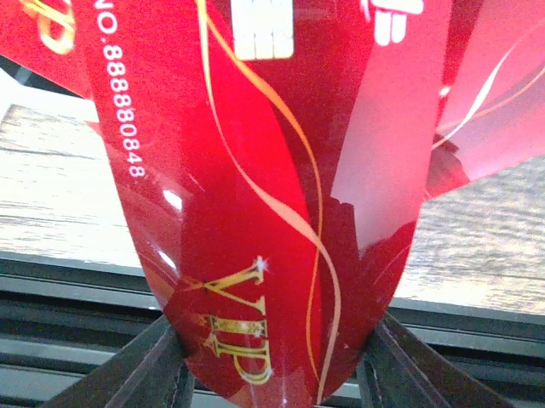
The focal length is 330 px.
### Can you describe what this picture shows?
A glossy red VIP card with gold lettering and curved gold lines is seen close up near dark gripper fingers, with more red cards behind it on a pale wood-grain surface.

### how much deeper in the frame is the surface at (55,220) than the red VIP card at (256,213)
6.1 centimeters

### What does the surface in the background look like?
It is a pale, weathered-looking wood-grain surface with dark ridged strips along its lower side.

### what is distance of the surface at (133,208) to the camera
5.6 centimeters

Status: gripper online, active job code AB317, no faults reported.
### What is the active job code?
AB317

### am i right that the surface at (467,195) is further from camera than the surface at (154,67)
yes

### Distance of the surface at (404,337) from the lens?
6.9 centimeters

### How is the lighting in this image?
The lighting is bright, with the pale background looking washed out and shiny reflections in the foreground.

